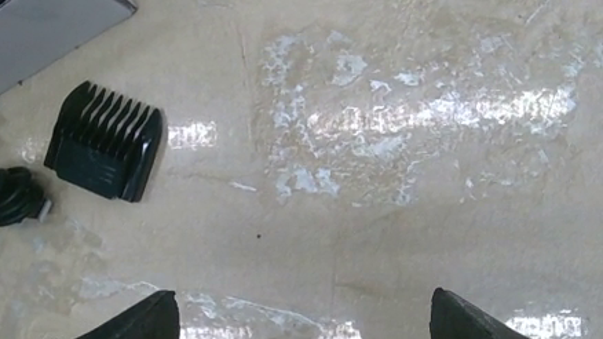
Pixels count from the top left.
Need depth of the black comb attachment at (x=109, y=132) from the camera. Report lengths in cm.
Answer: I'd estimate 25.3cm.
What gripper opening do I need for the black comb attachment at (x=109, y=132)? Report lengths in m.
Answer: Maybe 0.050m.
